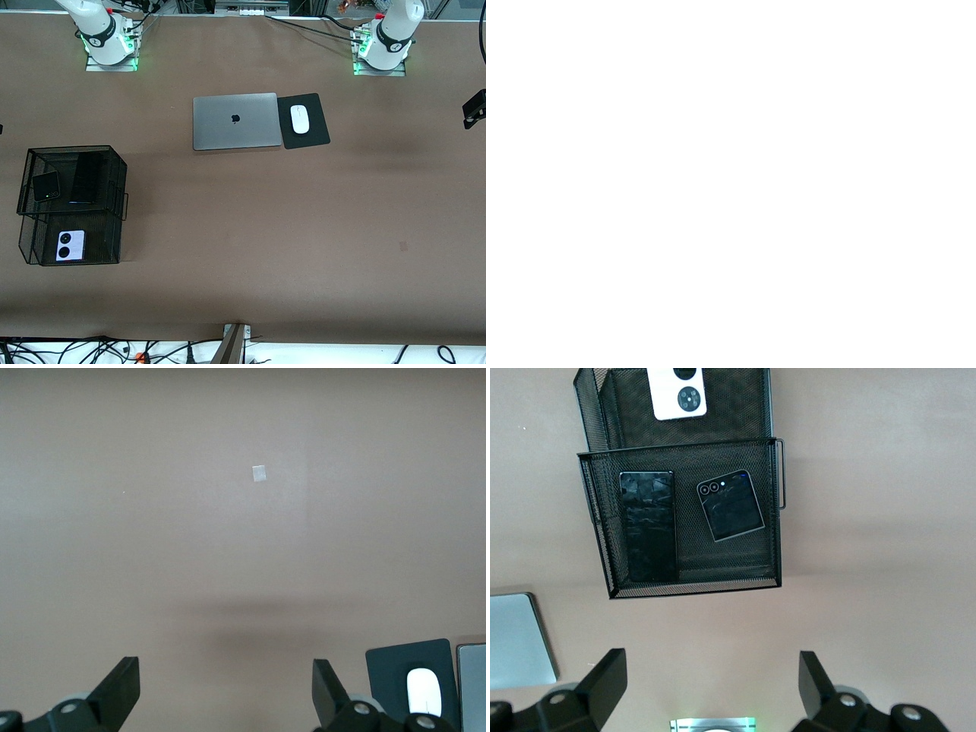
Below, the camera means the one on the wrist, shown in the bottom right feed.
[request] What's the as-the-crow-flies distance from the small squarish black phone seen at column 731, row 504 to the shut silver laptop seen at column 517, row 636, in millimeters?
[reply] About 539 mm.
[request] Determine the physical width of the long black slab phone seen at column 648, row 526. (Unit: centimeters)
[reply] About 7.2 cm.
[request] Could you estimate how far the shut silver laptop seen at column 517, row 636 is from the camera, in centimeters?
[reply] About 60.1 cm.
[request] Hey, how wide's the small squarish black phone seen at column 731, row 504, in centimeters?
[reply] About 7.6 cm.
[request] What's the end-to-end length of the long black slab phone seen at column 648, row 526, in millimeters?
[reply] About 154 mm.
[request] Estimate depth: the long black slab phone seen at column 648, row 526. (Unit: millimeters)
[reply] About 405 mm.
